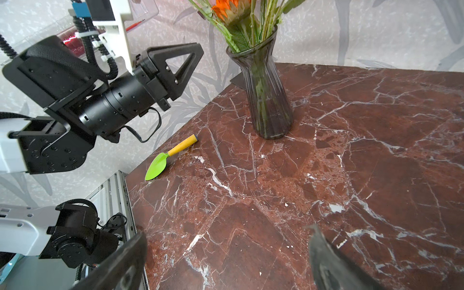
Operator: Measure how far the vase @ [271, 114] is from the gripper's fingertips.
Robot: 32.0 centimeters.
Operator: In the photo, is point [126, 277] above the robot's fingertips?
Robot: No.
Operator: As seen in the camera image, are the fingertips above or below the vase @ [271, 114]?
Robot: Below.
